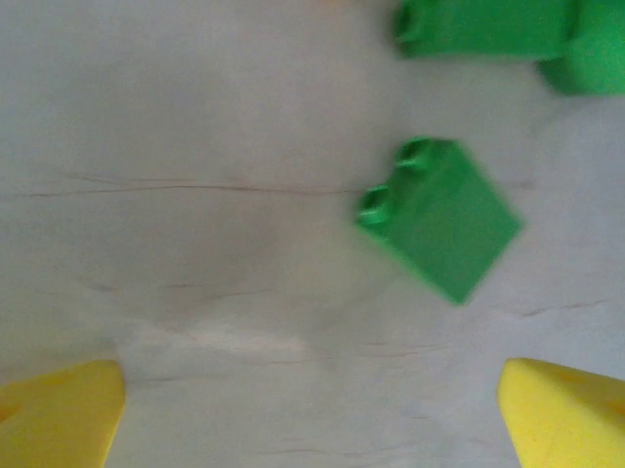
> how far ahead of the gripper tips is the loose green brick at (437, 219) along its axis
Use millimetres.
It's 19 millimeters.
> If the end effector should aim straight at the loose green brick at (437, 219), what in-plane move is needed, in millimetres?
Go 32 millimeters right and 34 millimeters up.
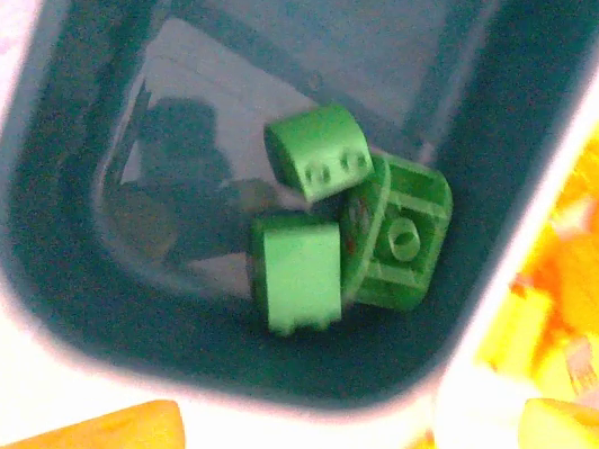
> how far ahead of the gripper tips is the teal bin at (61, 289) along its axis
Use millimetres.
It's 49 millimeters.
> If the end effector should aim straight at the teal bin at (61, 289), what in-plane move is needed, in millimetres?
Go 89 millimeters left and 3 millimeters up.
